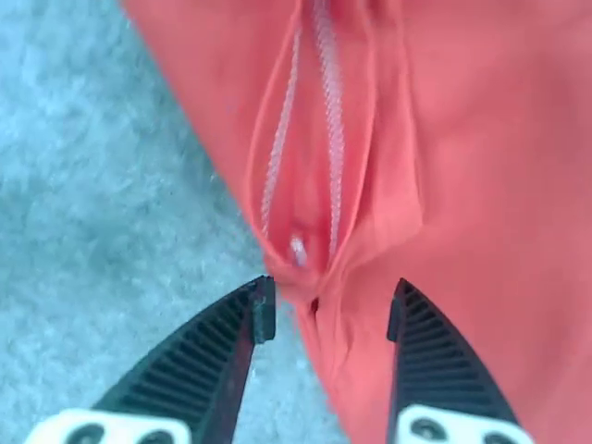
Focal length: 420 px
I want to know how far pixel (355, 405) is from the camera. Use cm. From the lens, pixel (355, 405) is about 19.0 cm away.
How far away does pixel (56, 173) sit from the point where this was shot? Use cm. In camera coordinates, pixel (56, 173) has a depth of 15.6 cm.
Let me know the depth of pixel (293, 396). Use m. Pixel (293, 396) appears at a camera distance of 0.202 m.
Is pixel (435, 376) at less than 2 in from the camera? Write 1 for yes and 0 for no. 0
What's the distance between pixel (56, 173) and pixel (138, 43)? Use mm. Measured point to point, pixel (56, 173) and pixel (138, 43) are 58 mm apart.
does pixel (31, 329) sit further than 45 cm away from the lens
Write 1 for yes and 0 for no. 0
